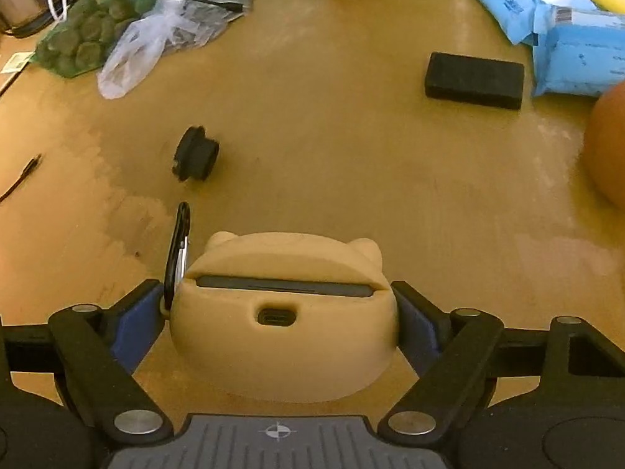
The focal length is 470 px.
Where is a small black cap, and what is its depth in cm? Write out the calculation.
Position in the image: (194, 156)
Edge pixels: (185, 182), (205, 130)
Apparent span = √((205 - 185)² + (182 - 130)²) = 56 px
True span ≈ 3.9 cm
Distance = focal length × true span / apparent span = 470 × 3.9 / 56 = 32.7 cm
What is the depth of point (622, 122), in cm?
19.4
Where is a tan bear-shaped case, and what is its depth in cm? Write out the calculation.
Position in the image: (283, 318)
Edge pixels: (170, 314), (397, 321)
Apparent span = √((397 - 170)² + (321 - 314)²) = 227 px
True span ≈ 5.7 cm
Distance = focal length × true span / apparent span = 470 × 5.7 / 227 = 11.8 cm
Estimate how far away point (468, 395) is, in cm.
6.2
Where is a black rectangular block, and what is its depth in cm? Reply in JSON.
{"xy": [474, 81], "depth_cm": 28.7}
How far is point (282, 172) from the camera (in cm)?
31.8
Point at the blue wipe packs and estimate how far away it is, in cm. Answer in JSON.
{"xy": [613, 56], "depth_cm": 23.6}
